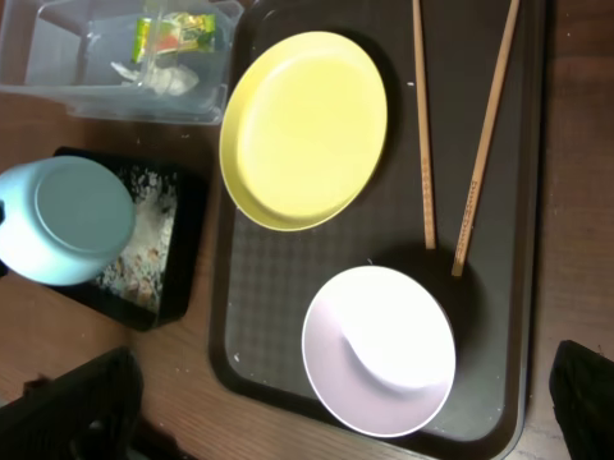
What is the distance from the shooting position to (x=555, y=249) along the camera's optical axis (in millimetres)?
273

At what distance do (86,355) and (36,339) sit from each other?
0.436 feet

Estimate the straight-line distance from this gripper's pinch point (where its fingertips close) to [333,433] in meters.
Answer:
0.30

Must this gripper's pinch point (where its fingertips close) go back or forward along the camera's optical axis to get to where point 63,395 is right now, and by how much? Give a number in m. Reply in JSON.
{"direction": "back", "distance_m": 0.020}

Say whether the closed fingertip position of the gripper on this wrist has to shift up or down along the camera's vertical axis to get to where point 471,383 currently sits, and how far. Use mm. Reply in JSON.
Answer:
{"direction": "down", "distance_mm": 78}

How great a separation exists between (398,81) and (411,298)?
18.3cm

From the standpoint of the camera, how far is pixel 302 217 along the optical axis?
387 millimetres

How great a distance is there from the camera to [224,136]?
1.409ft

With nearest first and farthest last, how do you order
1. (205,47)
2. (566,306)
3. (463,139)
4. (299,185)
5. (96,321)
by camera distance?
1. (566,306)
2. (463,139)
3. (299,185)
4. (205,47)
5. (96,321)

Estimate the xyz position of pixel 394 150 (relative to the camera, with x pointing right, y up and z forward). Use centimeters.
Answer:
(7.4, 6.7, 34.3)

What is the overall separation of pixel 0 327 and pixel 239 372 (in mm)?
522

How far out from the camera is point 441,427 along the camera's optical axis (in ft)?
1.00

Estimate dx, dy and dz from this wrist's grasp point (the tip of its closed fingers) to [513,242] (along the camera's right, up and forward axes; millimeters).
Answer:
(141, 26, 192)

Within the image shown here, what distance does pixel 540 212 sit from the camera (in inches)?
11.04

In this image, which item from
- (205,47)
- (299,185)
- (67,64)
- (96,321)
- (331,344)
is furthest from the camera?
(67,64)

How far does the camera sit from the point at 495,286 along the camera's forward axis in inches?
11.44

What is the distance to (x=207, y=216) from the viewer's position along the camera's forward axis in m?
0.46

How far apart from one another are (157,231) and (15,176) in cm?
16.6

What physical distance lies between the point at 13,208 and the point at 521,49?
409 mm

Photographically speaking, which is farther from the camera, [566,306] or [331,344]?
[331,344]

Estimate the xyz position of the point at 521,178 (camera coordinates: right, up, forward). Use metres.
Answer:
(0.154, 0.037, 0.287)

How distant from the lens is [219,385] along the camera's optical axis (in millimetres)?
426

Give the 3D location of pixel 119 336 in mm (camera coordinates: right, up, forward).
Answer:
(-232, -133, 534)

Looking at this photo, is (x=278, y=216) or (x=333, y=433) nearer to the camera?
(x=333, y=433)

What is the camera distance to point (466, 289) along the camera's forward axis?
30.2cm

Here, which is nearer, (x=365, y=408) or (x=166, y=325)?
(x=365, y=408)

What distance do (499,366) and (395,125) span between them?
20.4cm
